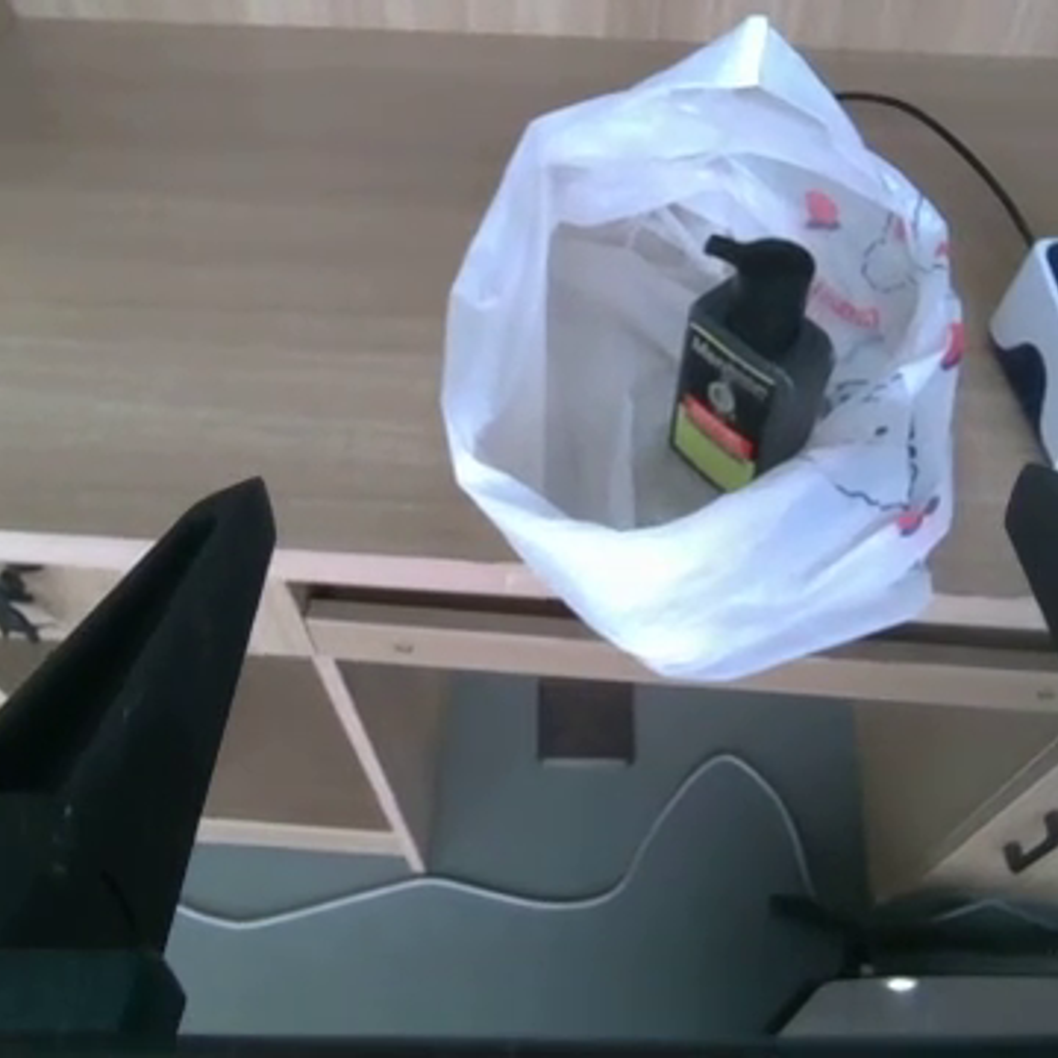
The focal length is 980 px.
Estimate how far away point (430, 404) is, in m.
0.52
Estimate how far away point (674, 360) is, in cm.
53.0
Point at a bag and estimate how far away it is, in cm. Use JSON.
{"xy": [727, 583], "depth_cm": 38.4}
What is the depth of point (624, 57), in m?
0.71
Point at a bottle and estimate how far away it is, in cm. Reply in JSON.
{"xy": [759, 351], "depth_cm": 41.3}
